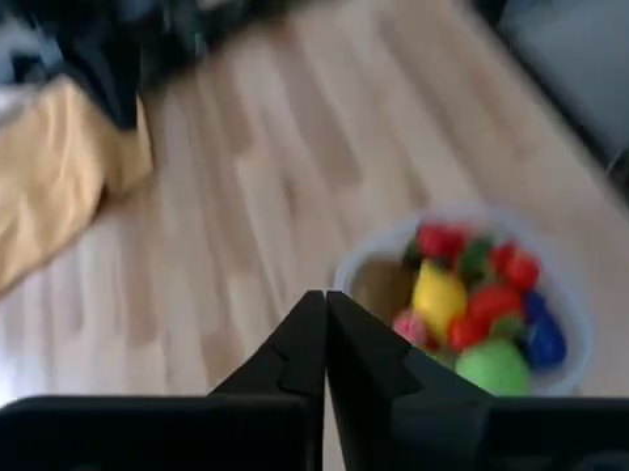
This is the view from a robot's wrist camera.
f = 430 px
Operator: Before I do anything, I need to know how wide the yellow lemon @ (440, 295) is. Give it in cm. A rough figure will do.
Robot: roughly 4 cm
